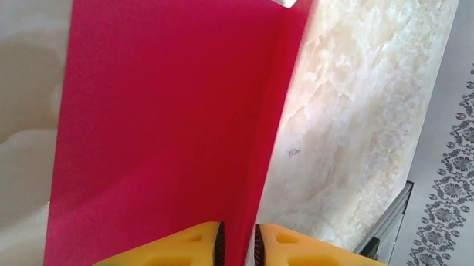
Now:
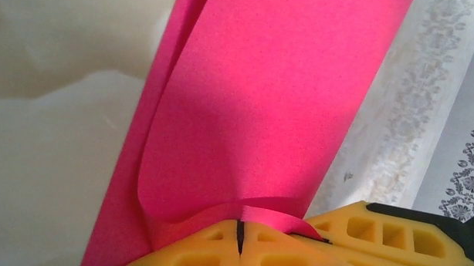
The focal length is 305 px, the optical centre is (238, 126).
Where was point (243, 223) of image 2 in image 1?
on the gripper
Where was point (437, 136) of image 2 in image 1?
[426, 93]
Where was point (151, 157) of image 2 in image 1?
[75, 172]
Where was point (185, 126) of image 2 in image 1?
[97, 149]
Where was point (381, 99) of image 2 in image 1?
[315, 83]
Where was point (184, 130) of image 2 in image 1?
[97, 151]
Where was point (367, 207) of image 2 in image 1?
moved
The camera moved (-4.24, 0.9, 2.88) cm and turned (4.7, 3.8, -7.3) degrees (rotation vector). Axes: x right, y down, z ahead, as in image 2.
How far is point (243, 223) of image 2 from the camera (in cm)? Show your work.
Same point in image 1: it moves with the camera, so can't triangulate
Depth by eye ≈ 8.8 cm
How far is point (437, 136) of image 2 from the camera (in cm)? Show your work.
Same point in image 1: (426, 93)
Lens distortion: small
Corrected for the turn = (426, 93) rotated by (-4.7, -3.8, 7.3) degrees = (400, 141)
Parallax in x = 400 − 437 = -37 px
Pixels from centre = 400 − 238 = 162 px
Depth = (focal length × move right − pixels from centre × move ahead) / parallax = (305 × (-4.24) − 162 × 2.88) / (-37) = (-1293.2 − 466.56) / (-37) = -1759.76 / (-37) = 47.6 cm
